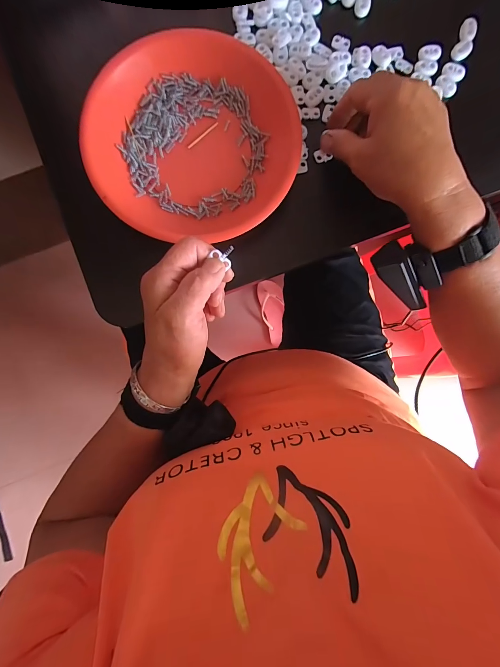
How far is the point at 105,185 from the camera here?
0.265 m

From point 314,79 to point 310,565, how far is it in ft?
1.328

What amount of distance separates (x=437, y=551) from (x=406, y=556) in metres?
0.015

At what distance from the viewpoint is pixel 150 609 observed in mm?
150

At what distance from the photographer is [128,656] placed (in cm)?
13.6

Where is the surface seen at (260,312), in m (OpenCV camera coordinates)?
(0.038, -0.072, 1.016)

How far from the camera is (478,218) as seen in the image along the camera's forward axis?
0.234 meters

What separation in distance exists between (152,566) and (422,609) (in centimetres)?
14.0

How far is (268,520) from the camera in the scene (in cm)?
18.0

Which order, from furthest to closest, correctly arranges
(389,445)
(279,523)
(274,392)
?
(274,392)
(389,445)
(279,523)

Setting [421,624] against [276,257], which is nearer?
[421,624]

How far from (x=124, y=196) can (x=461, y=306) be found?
32.5cm

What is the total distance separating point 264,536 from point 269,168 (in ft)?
0.992

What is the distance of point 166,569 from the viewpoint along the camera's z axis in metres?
0.165

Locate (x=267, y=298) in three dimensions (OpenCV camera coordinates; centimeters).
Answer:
(6.0, -12.1, 100.2)

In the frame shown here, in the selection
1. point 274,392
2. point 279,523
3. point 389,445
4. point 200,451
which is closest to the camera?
point 279,523

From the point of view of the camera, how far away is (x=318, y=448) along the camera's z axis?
0.217m

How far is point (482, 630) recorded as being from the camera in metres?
0.125

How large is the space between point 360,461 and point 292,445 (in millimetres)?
49

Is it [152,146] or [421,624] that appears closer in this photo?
[421,624]

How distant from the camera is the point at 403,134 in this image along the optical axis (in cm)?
22.1

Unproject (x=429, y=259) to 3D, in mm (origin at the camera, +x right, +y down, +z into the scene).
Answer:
(153, -63, 250)
